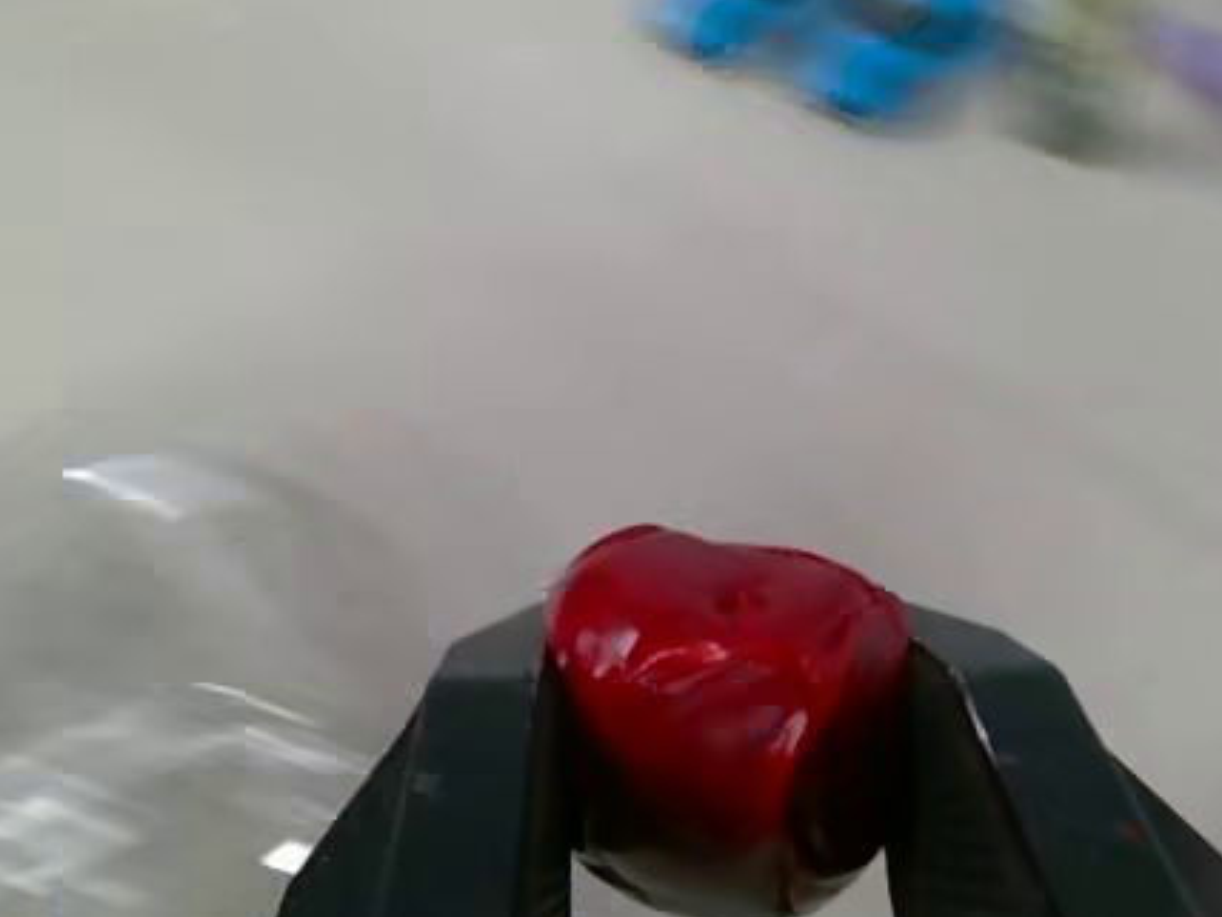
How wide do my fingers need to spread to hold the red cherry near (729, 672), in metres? about 0.023 metres
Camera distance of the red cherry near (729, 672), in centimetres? about 7.5 centimetres
